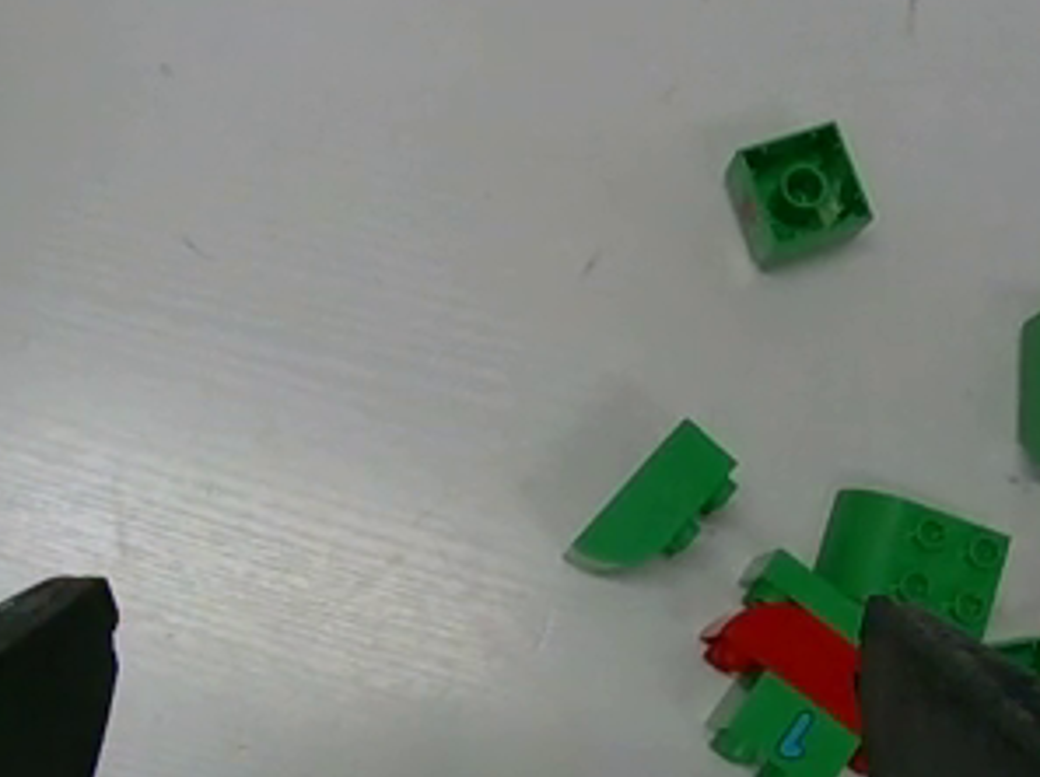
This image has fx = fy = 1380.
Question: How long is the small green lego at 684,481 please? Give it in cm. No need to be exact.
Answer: About 4 cm

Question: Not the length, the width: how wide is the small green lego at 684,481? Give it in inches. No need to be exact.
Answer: About 1 in

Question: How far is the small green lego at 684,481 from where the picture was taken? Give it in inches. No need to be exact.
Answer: About 15 in

